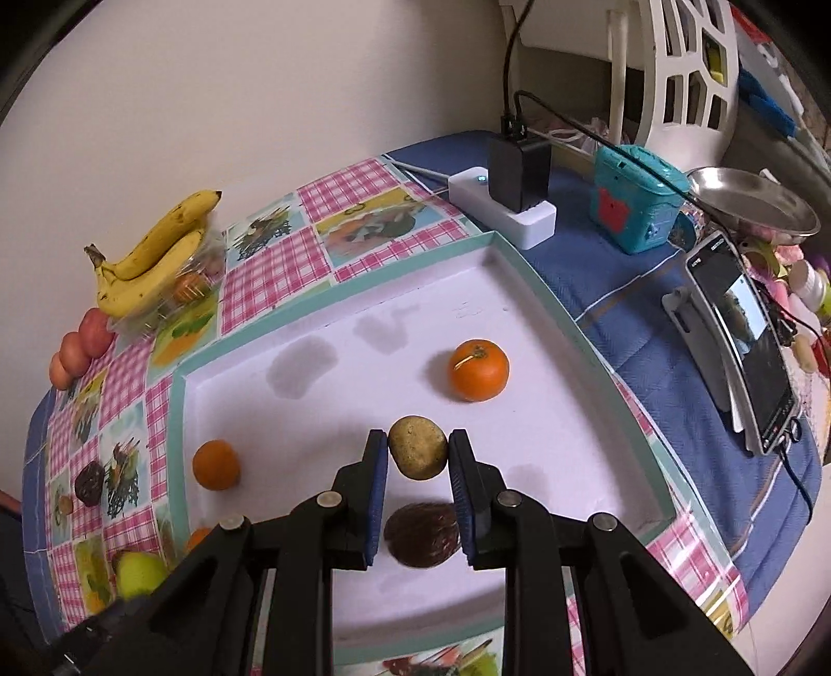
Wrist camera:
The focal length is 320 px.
Input: What's the depth to the orange at column 477, row 369?
Output: approximately 16.9 cm
Input: Give your best guess for how wide the orange at column 477, row 369 is.
Output: approximately 3.4 cm
Input: Find the distance between the white tray at column 295, row 395 and the camera.
Output: approximately 21.5 cm
Input: Quick one: depth of the dark wrinkled fruit at column 422, row 533?
Output: approximately 13.2 cm
Input: Taking depth into account, what's the distance between the white tray at column 295, row 395 and the orange at column 477, row 369?
Output: approximately 12.9 cm
